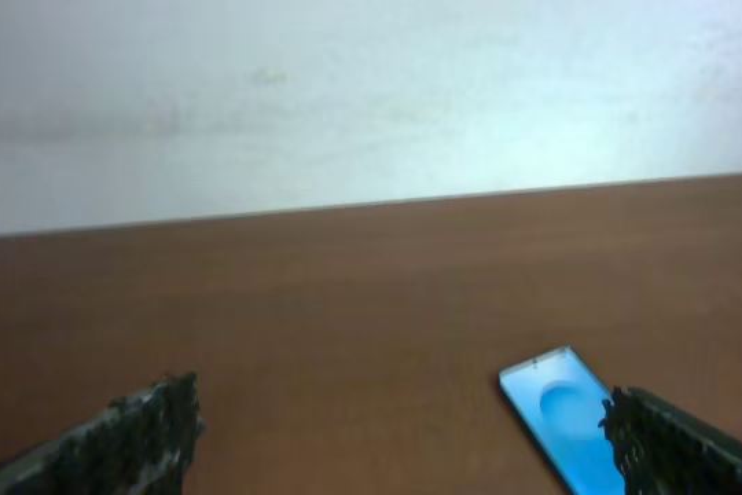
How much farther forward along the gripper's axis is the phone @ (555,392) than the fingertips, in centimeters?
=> It's 19.7 centimeters.
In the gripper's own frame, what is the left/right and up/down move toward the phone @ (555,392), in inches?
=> The gripper should go 4.5 inches right and 7.3 inches down.
